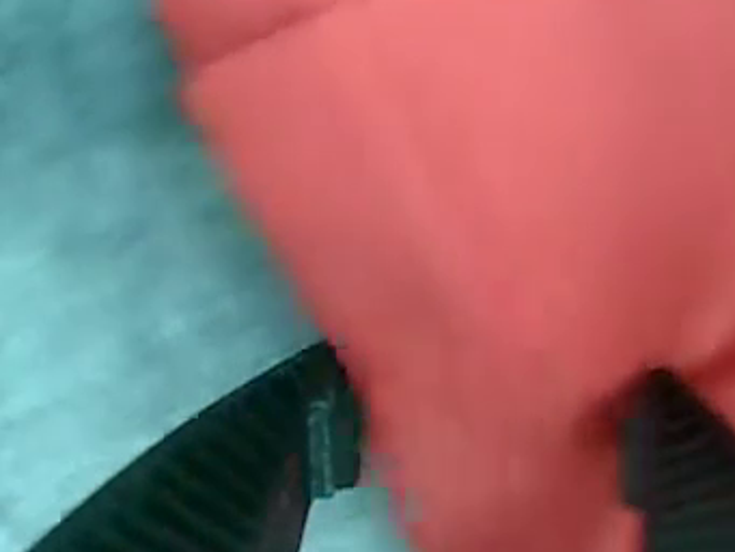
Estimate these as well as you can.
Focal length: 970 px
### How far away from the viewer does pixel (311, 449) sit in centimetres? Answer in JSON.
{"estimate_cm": 11.5}

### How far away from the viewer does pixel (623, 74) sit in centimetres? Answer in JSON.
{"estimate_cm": 9.3}

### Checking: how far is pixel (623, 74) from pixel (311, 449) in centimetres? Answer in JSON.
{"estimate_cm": 5.5}

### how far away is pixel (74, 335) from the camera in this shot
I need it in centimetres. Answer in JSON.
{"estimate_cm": 12.1}

